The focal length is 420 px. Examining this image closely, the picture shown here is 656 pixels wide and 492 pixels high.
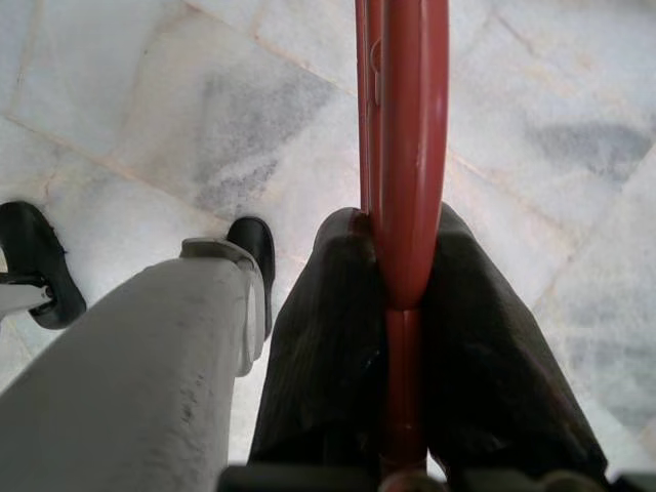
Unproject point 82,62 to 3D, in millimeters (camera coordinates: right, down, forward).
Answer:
(-339, -247, 569)

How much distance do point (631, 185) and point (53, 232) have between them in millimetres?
889

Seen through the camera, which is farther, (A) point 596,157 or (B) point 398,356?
(A) point 596,157

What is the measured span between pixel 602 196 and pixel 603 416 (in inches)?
14.96

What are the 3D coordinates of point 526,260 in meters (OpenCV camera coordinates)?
(0.315, 0.030, 0.664)

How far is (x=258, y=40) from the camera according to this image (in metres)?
0.582

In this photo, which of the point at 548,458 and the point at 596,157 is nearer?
the point at 548,458

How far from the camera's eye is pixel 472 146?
24.72 inches

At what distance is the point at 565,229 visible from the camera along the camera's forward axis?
0.660m

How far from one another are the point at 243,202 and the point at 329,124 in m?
0.171

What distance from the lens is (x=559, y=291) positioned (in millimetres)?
676

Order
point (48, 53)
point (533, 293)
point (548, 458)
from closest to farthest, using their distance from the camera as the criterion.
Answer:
point (548, 458) → point (48, 53) → point (533, 293)

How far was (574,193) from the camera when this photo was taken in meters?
0.651

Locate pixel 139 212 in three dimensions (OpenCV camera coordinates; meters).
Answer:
(-0.278, -0.043, 0.611)

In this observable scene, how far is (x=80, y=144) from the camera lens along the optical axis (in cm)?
58.2

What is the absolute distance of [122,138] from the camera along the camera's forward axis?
0.585m

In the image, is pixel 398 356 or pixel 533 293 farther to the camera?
pixel 533 293

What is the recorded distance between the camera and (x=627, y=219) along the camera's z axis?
664 millimetres

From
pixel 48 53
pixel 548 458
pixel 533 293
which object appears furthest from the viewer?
pixel 533 293

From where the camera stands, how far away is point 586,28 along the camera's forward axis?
61.7cm

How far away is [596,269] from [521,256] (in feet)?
0.428

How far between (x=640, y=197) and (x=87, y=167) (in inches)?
33.10
